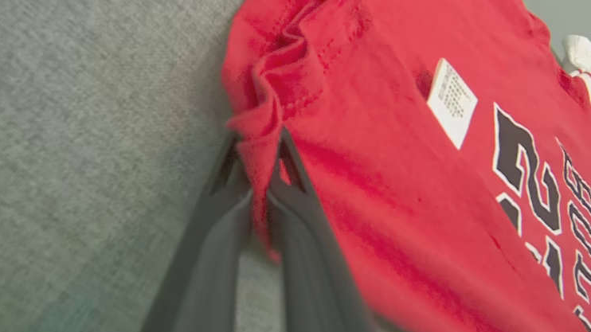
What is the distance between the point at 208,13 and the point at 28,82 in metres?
0.051

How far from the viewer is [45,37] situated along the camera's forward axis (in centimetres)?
7.7

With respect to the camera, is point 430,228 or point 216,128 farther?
point 430,228

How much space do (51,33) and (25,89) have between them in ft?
0.046

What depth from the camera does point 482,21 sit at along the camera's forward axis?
0.244 metres

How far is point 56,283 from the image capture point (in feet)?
0.249

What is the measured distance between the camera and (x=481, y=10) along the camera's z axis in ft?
0.804

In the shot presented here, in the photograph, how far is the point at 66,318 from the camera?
3.02 inches

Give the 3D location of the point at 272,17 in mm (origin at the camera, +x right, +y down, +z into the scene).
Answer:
(-7, -47, 119)

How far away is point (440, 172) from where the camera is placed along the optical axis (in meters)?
0.163

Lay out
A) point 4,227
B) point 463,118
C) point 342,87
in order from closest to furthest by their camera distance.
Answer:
1. point 4,227
2. point 342,87
3. point 463,118

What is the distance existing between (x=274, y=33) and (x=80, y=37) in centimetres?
5.8

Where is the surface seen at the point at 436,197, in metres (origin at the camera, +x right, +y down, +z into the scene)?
(0.053, 0.011, 0.160)

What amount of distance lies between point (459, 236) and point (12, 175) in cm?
15.6

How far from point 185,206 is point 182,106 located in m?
0.026

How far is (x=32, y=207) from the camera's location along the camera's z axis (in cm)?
7.4

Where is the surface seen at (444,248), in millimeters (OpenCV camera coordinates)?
(56, 31, 160)

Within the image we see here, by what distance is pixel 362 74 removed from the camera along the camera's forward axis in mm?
142

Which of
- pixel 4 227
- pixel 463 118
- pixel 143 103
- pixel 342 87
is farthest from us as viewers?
pixel 463 118

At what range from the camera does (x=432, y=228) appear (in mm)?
157

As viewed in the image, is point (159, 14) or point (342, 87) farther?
point (342, 87)

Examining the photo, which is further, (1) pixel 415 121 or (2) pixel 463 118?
(2) pixel 463 118

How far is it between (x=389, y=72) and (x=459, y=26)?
0.097 metres
